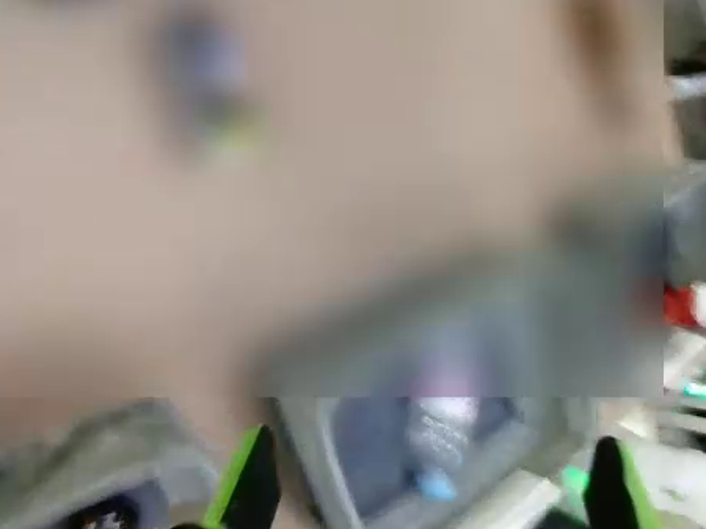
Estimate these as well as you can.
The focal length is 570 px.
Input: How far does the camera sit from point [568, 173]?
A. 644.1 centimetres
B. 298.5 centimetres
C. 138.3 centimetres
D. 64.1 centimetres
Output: D
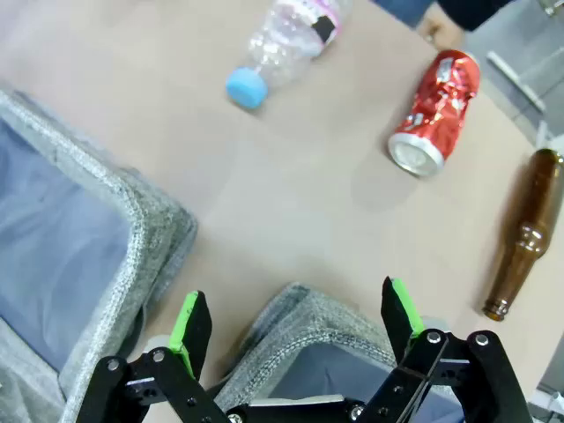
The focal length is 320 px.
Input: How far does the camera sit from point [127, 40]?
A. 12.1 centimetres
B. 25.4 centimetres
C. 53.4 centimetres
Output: B
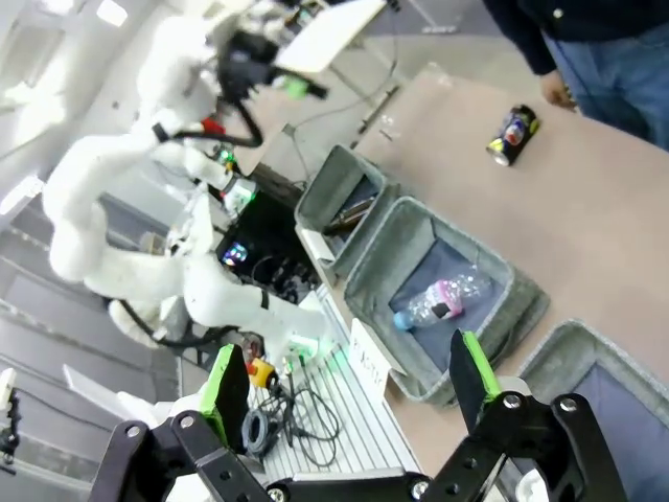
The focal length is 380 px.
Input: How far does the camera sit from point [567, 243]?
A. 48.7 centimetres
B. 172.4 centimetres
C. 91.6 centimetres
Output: A
